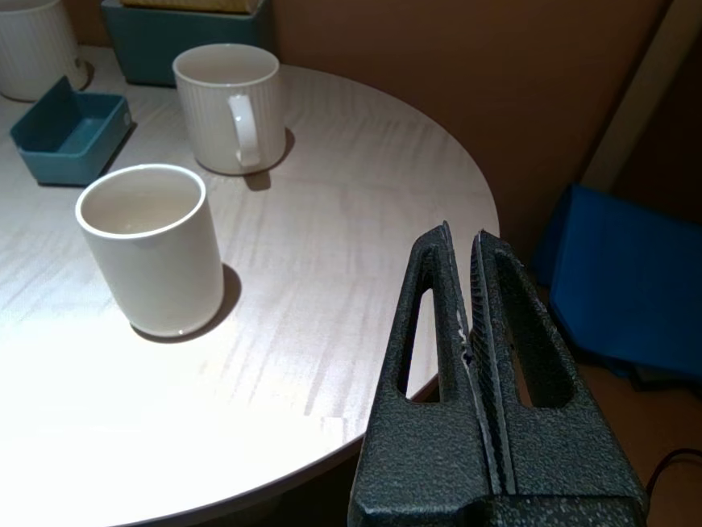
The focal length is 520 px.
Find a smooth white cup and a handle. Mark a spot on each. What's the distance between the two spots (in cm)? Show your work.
Smooth white cup: pixel (143, 207), depth: about 34.9 cm
Handle: pixel (247, 155), depth: about 47.4 cm
Difference across the image: about 6.8 cm
Depth difference = 47.4 - 34.9 = 12.5 cm
Distance = sqrt(difference across the image^2 + depth difference^2) = sqrt(6.8^2 + 12.5^2) = 14.2 cm
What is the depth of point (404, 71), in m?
0.75
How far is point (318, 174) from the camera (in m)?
0.53
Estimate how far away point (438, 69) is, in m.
0.74
